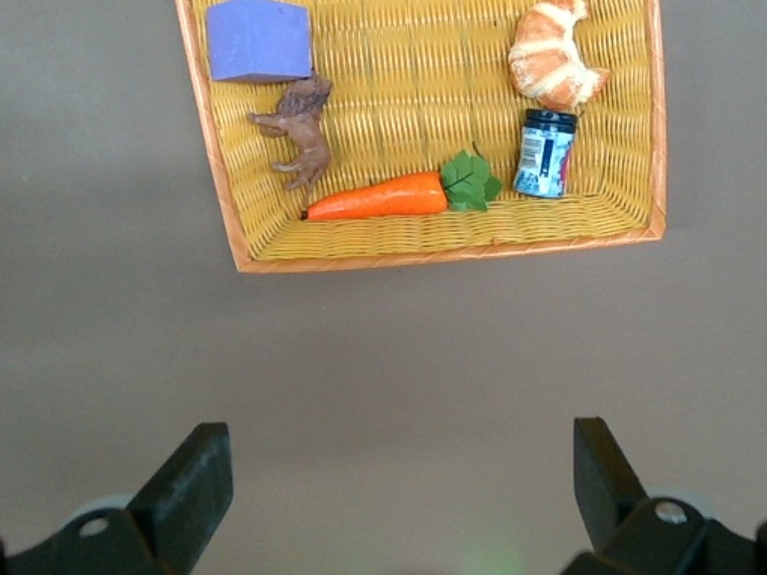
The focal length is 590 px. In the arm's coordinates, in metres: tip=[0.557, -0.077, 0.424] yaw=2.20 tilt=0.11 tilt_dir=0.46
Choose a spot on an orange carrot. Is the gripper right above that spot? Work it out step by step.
Orange carrot: pixel (412, 194)
Where the gripper would land: (434, 189)
Gap right in the picture ≈ -0.021 m
Gap up in the picture ≈ -0.005 m
Picture right, in the arm's axes = (cos(yaw), sin(yaw)) = (cos(2.20), sin(2.20)) = (-0.589, 0.808)
Picture up, in the arm's axes = (-sin(yaw), cos(yaw)) = (-0.808, -0.589)
Move = gap right * picture right + gap up * picture up = -0.021 * (-0.589, 0.808) + (-0.005) * (-0.808, -0.589) = (0.016, -0.014) m
Goal = tip + move = (0.557, -0.077) + (0.016, -0.014) = (0.573, -0.091) m
Length of the move = sqrt(0.016^2 + (-0.014)^2) = 0.021 m
Lined up (within 0.02 m)? 0.021 >= 0.02, so no
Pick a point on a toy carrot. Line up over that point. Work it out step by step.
Toy carrot: pixel (461, 187)
Where the gripper would land: (434, 189)
Gap right in the picture ≈ 0.026 m
Gap up in the picture ≈ 0.001 m
Picture right, in the arm's axes = (cos(yaw), sin(yaw)) = (cos(2.20), sin(2.20)) = (-0.589, 0.808)
Picture up, in the arm's axes = (-sin(yaw), cos(yaw)) = (-0.808, -0.589)
Move = gap right * picture right + gap up * picture up = 0.026 * (-0.589, 0.808) + 0.001 * (-0.808, -0.589) = (-0.016, 0.020) m
Goal = tip + move = (0.557, -0.077) + (-0.016, 0.020) = (0.541, -0.057) m
Length of the move = sqrt((-0.016)^2 + 0.020^2) = 0.026 m
Lined up already (within 0.02 m)? 0.026 >= 0.02, so no
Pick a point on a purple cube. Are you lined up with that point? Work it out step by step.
Purple cube: pixel (256, 36)
Where the gripper would land: (434, 189)
Gap right in the picture ≈ -0.139 m
Gap up in the picture ≈ 0.134 m
Picture right, in the arm's axes = (cos(yaw), sin(yaw)) = (cos(2.20), sin(2.20)) = (-0.589, 0.808)
Picture up, in the arm's axes = (-sin(yaw), cos(yaw)) = (-0.808, -0.589)
Move = gap right * picture right + gap up * picture up = -0.139 * (-0.589, 0.808) + 0.134 * (-0.808, -0.589) = (-0.026, -0.191) m
Goal = tip + move = (0.557, -0.077) + (-0.026, -0.191) = (0.531, -0.268) m
Length of the move = sqrt((-0.026)^2 + (-0.191)^2) = 0.193 m
Lined up (within 0.02 m)? 0.193 >= 0.02, so no
